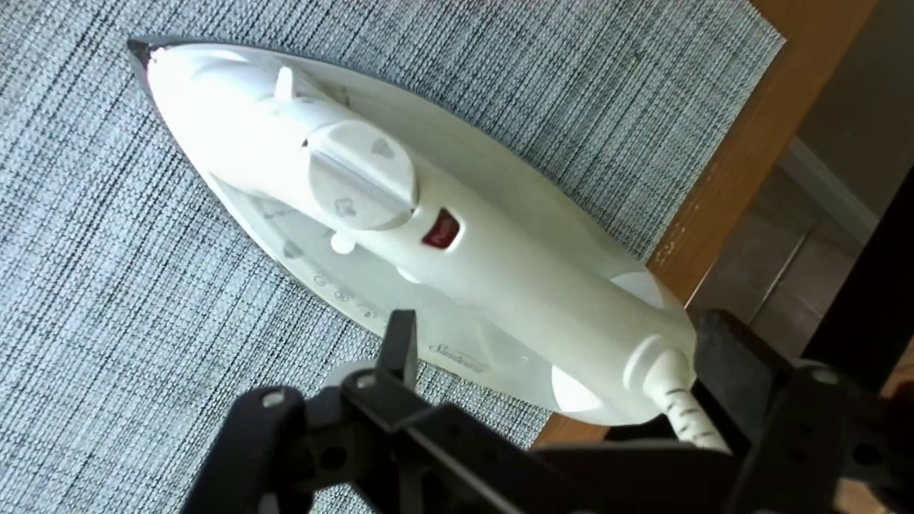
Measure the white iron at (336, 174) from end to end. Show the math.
True size ≈ 24.5 cm
Opposite edges: (130, 41), (665, 386)
Size in the image = sqrt((665 - 130)^2 + (386 - 41)^2) = 637 px
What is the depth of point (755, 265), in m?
1.160
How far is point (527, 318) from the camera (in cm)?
16.9
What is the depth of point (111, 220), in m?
0.232
